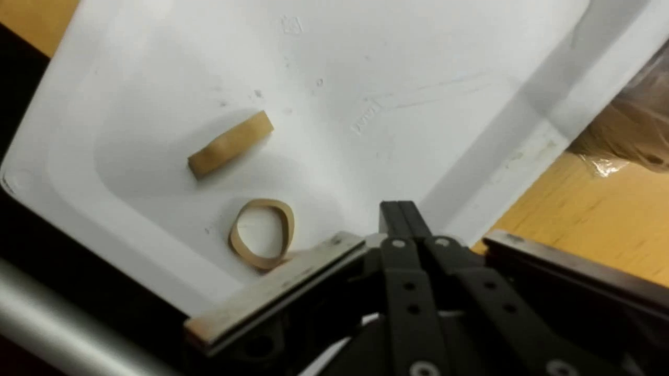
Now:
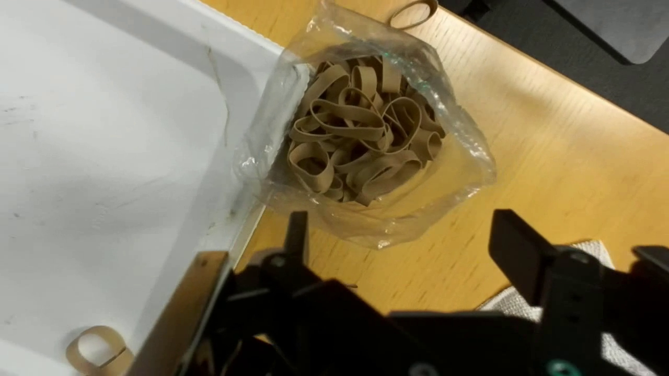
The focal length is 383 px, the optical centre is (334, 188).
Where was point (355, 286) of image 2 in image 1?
hidden
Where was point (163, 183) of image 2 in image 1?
[466, 86]
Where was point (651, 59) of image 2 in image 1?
out of view
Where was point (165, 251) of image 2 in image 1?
[436, 179]
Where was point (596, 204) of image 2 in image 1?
out of view
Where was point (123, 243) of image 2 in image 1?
[385, 158]
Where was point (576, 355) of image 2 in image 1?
on the gripper
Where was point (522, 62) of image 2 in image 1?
out of view
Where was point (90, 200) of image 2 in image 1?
[363, 92]
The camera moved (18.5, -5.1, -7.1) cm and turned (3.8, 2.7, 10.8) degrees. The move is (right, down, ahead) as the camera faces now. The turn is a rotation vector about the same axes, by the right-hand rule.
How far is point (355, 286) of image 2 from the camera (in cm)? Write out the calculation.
Same point in image 1: hidden, so can't triangulate
Estimated depth ≈ 48.3 cm
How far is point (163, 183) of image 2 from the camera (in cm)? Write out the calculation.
Same point in image 1: (466, 86)
Lens distortion: small
With the camera's turn undone = (466, 86) rotated by (-3.8, -2.7, -10.8) degrees = (426, 93)
Shift in x = 426 − 163 = 263 px
Pixels from centre = 426 − 334 = 92 px
Depth = (focal length × move right − pixels from centre × move ahead) / shift = (383 × 18.5 − 92 × (-7.1)) / 263 = (7085.5 − (-653.2)) / 263 = 7738.7 / 263 = 29.4 cm
